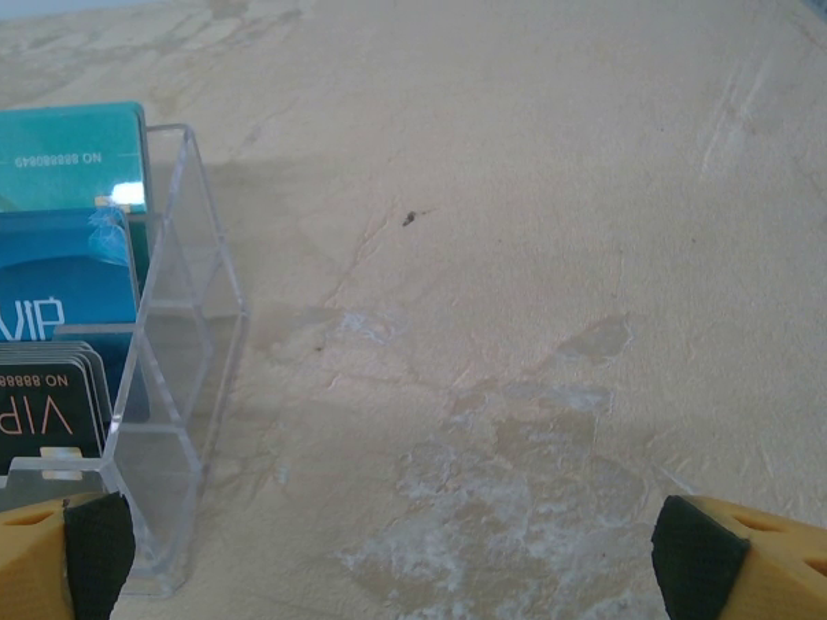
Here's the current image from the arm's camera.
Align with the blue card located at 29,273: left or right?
Left, judging by the image.

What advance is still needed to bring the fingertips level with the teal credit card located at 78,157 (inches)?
Looks like 3.6 in.

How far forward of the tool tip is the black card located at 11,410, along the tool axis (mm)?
Around 38 mm to go.

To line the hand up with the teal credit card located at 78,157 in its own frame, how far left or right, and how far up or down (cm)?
You'd move 9.1 cm left and 4.6 cm up.

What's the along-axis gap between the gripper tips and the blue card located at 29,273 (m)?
Something like 0.066 m.

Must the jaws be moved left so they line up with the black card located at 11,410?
yes

